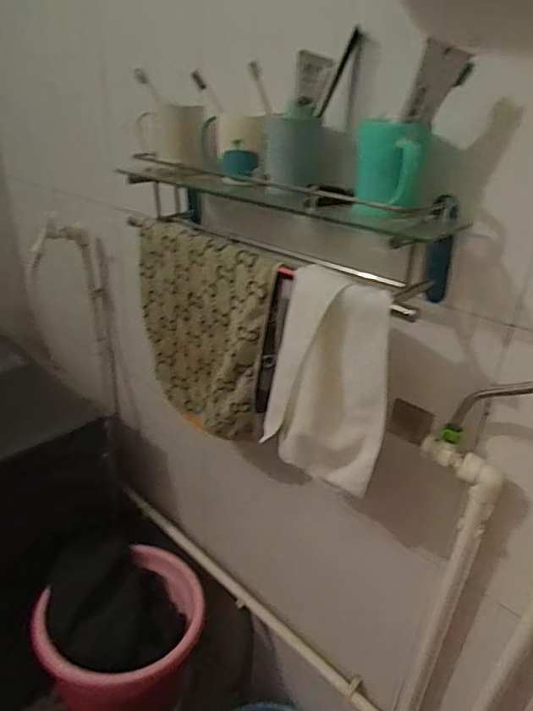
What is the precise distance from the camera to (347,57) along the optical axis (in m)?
0.675

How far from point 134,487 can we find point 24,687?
607 millimetres

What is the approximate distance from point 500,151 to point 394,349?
0.317m

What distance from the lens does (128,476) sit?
1.501 meters

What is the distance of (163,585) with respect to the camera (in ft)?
4.105

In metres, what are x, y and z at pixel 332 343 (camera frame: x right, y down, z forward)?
(0.089, -0.017, 0.669)

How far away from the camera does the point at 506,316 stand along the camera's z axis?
0.654 m

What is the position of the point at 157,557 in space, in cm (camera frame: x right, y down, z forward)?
(-27.9, 51.8, 127.2)

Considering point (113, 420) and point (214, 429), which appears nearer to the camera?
point (214, 429)

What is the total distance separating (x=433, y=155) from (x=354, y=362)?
284 millimetres

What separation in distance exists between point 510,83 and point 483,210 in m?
0.140

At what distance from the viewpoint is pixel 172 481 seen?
1.515 metres

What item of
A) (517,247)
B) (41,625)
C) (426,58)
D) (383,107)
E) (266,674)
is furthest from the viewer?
(266,674)

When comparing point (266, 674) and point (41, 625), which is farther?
point (266, 674)

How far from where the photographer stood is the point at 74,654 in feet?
3.501

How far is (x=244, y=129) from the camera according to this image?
79.2 cm

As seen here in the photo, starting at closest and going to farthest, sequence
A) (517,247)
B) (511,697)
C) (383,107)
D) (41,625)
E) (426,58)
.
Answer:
1. (426,58)
2. (517,247)
3. (383,107)
4. (511,697)
5. (41,625)

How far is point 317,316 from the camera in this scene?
0.656 metres

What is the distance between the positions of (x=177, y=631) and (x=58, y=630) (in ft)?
0.865

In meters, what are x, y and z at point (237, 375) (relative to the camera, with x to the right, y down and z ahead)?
(-0.050, 0.034, 0.848)

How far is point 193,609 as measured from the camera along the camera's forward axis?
117.2cm

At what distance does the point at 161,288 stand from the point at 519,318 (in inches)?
24.33

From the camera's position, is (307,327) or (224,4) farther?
(224,4)
